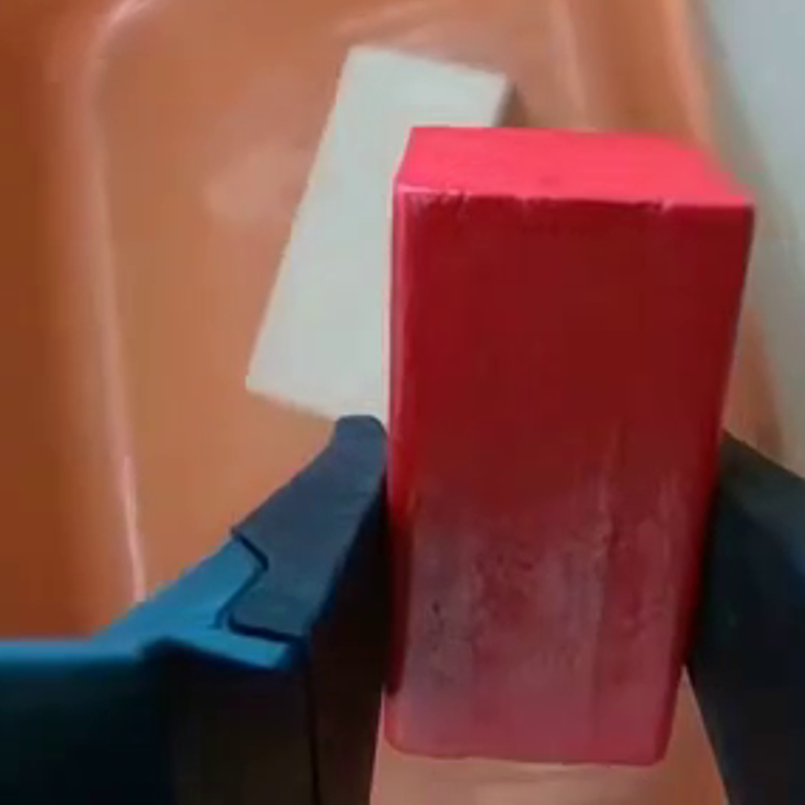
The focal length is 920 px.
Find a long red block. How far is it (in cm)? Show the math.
Position in the image: (555, 425)
Edge pixels: (388, 438), (718, 453)
Apparent span = √((718 - 388)² + (453 - 438)²) = 330 px
Physical span ≈ 2.8 cm
Depth = focal length · physical span / apparent span = 920 · 2.8 / 330 = 7.8 cm
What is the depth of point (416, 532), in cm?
8.0
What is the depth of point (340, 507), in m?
0.079
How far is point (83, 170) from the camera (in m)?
0.208
